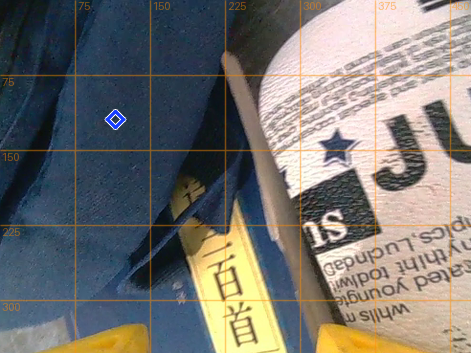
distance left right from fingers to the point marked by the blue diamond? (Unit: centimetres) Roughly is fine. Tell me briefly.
Estimate: 3 centimetres to the left.
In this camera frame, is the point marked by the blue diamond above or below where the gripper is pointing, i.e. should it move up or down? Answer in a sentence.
It has to go up to point at the point marked by the blue diamond.
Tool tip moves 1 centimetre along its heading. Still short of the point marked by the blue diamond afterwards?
Yes
